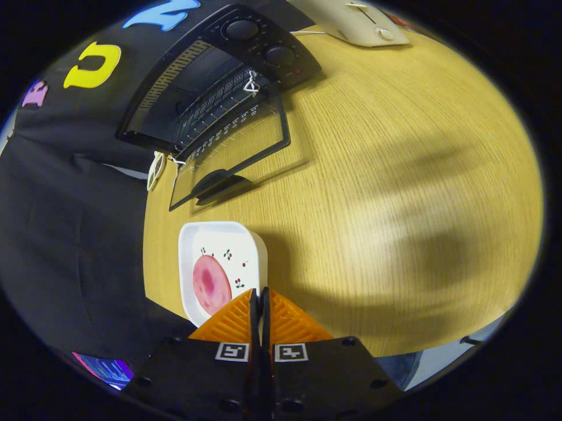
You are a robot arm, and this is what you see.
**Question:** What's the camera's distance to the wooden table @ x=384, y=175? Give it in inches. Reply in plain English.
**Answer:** Roughly 5.9 inches.

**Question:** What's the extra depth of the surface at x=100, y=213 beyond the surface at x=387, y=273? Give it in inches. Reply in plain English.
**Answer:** Roughly 18.8 inches.

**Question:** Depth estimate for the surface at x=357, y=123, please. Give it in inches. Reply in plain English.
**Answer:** 6.7 inches.

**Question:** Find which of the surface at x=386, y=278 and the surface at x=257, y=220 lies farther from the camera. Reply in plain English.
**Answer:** It would be the surface at x=257, y=220.

